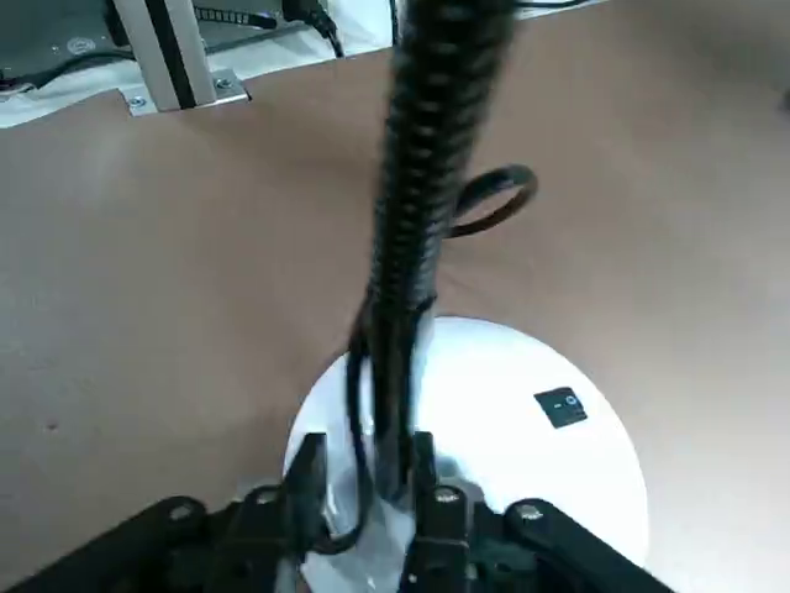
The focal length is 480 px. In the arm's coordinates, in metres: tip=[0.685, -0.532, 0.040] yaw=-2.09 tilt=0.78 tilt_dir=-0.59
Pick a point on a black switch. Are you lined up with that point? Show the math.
Black switch: at (561, 404)
Spot straight below the gripper: (371, 458)
Error right in the image ~ 0.077 m
Error up in the image ~ 0.034 m
Image right, in the arm's axes = (cos(yaw), sin(yaw)) = (cos(-2.09), sin(-2.09)) = (-0.496, -0.868)
Image up, in the arm's axes = (-sin(yaw), cos(yaw)) = (0.868, -0.496)
Move = error right * image right + error up * image up = 0.077 * (-0.496, -0.868) + 0.034 * (0.868, -0.496) = (-0.009, -0.084) m
Goal = tip + move = (0.685, -0.532) + (-0.009, -0.084) = (0.676, -0.616) m
Length of the move = sqrt((-0.009)**2 + (-0.084)**2) = 0.084 m
Lined up (within 0.02 m)? 0.084 >= 0.02, so no
